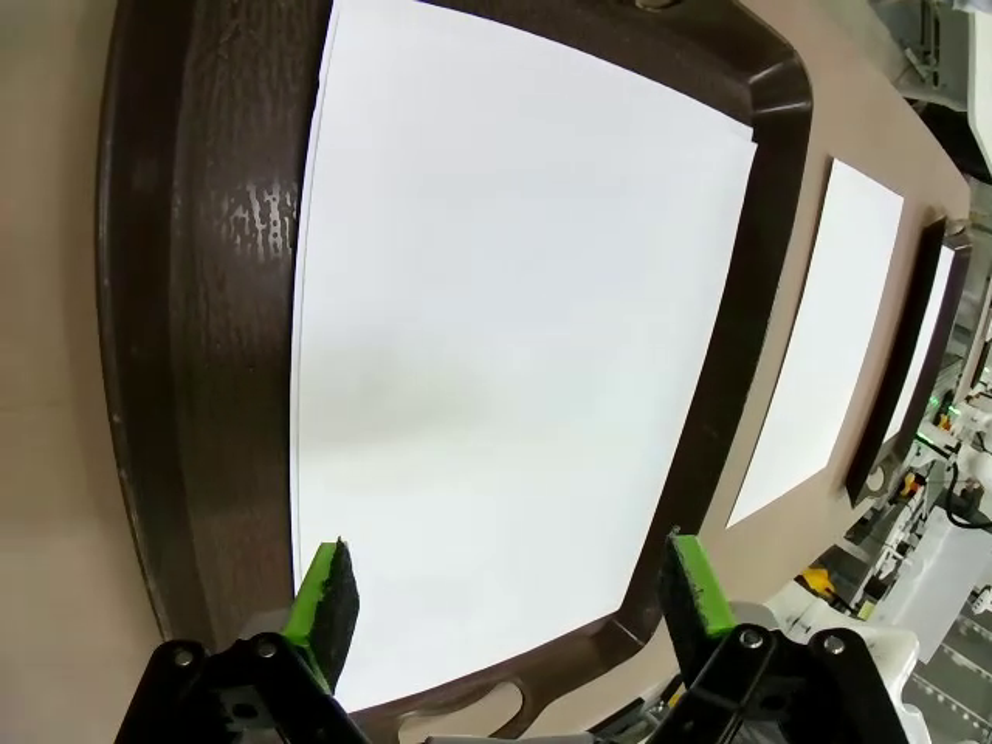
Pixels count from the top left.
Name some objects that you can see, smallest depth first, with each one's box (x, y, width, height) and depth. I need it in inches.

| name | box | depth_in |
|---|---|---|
| dark brown tray | [98, 0, 714, 739] | 4.8 |
| white paper sheet | [291, 0, 462, 710] | 7.7 |
| white paper sheet | [728, 160, 176, 365] | 14.5 |
| dark brown tray | [845, 219, 127, 286] | 22.8 |
| white paper sheet | [884, 246, 71, 196] | 24.1 |

